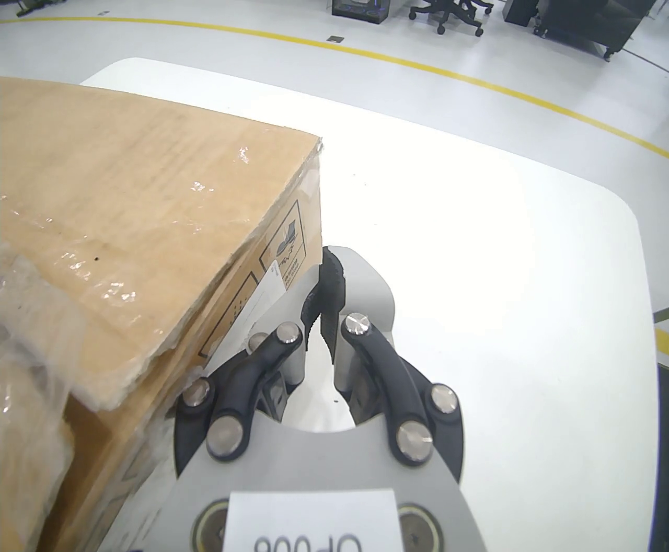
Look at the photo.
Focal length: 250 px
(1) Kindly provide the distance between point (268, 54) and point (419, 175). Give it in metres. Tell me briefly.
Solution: 2.05 m
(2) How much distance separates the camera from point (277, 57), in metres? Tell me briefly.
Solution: Roughly 1.71 m.
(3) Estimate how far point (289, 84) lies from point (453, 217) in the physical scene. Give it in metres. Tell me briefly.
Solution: About 1.69 m, straight-line.
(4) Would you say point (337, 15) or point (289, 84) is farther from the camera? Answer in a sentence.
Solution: Point (337, 15) is the more distant one.
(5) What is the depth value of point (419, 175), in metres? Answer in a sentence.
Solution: I'd say 0.33 m.
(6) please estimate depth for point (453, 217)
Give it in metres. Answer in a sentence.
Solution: Point (453, 217) sits about 0.29 m away.
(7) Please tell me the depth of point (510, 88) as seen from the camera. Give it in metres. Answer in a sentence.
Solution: It's roughly 1.54 m from the lens.
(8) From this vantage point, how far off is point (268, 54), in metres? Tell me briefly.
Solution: Roughly 1.73 m from the viewpoint.
